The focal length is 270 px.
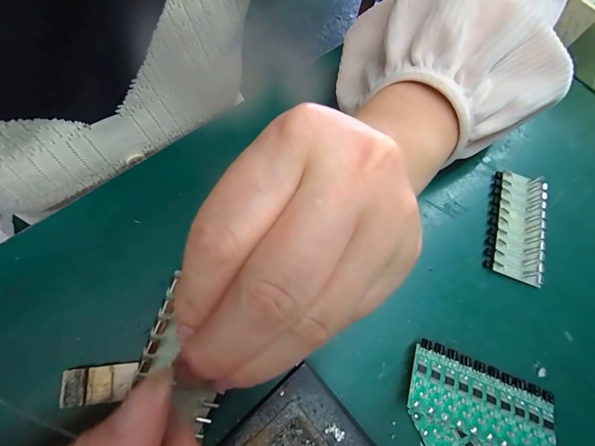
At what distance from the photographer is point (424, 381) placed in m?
0.147

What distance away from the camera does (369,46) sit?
7.34 inches

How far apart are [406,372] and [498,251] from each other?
100mm

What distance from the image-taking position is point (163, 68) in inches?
7.67

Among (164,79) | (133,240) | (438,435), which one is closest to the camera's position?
(438,435)

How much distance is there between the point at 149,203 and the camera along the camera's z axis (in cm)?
18.8

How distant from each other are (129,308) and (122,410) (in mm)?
107

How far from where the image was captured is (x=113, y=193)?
187 millimetres

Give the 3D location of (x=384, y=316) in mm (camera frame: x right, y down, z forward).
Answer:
(54, 58, 169)

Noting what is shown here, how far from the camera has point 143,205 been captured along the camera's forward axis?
18.7cm

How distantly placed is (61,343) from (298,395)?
0.138 meters

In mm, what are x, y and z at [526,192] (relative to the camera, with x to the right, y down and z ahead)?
(167, -22, 199)

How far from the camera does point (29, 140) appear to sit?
6.99 inches

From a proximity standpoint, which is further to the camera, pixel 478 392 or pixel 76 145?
pixel 76 145

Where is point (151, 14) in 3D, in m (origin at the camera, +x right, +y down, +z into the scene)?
(-0.092, -0.131, 0.172)

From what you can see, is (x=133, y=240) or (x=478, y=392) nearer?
(x=478, y=392)

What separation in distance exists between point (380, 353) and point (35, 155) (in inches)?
10.19

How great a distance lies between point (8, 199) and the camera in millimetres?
201

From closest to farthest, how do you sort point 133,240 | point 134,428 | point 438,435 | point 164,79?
point 134,428
point 438,435
point 133,240
point 164,79

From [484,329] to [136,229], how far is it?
0.233m

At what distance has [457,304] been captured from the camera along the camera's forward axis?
174mm

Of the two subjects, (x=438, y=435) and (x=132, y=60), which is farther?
(x=132, y=60)

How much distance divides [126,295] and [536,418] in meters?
0.243
